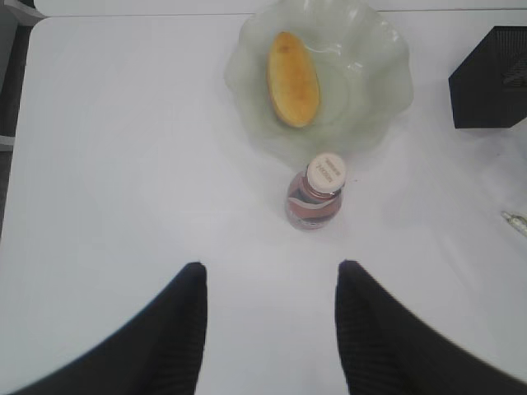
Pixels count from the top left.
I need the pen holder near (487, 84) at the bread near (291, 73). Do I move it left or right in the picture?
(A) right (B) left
B
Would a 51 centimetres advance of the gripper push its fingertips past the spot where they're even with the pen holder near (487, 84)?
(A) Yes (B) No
A
